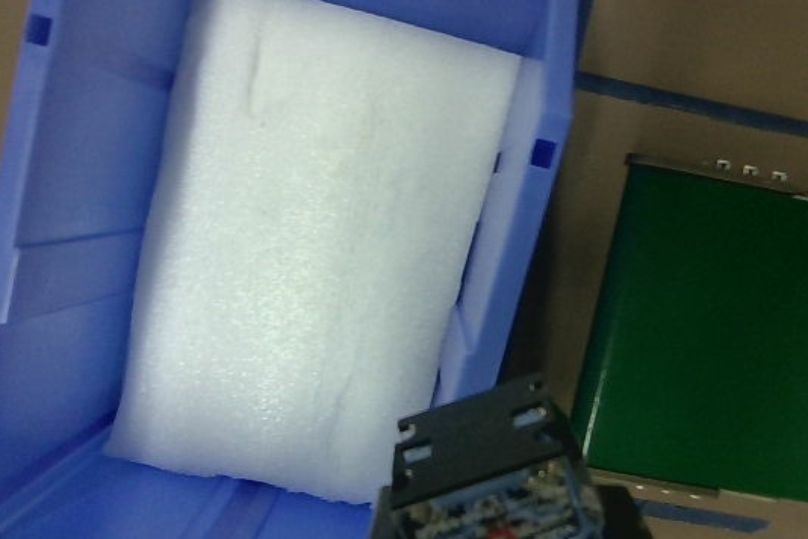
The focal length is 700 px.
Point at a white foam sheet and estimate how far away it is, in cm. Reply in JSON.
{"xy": [336, 130], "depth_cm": 36.6}
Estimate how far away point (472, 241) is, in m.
0.374
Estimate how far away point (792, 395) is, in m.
0.351
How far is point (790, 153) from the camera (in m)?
0.406
